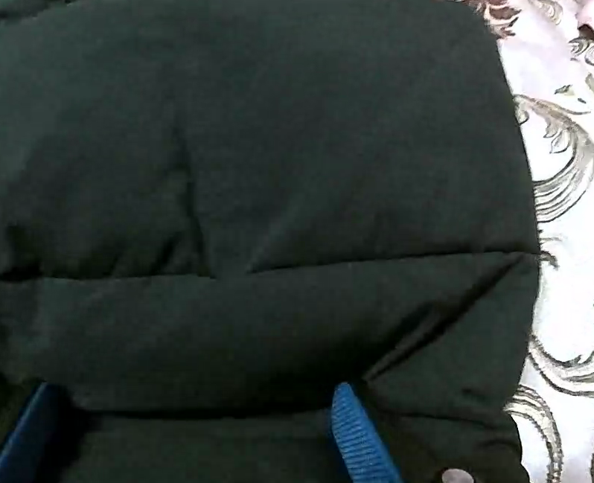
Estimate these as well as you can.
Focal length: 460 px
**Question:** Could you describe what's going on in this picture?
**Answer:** A dark, padded fabric item with stitched seams, possibly a folded jacket, fills most of the view. It lies on a pale cloth decorated with swirling patterns, and two blue gripper tips reach in from the bottom edge.

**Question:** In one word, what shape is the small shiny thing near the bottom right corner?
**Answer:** Round

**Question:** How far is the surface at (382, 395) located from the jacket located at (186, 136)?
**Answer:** 0.083 metres.

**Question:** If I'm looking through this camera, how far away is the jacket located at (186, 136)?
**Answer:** 0.114 metres.

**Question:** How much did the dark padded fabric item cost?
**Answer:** Can't tell from the photo.

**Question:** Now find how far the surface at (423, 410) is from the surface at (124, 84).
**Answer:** 0.117 metres.

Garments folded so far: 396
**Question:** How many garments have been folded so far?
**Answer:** So far, 396 garments have been folded.

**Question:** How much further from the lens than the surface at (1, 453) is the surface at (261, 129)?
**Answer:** 0.052 metres.

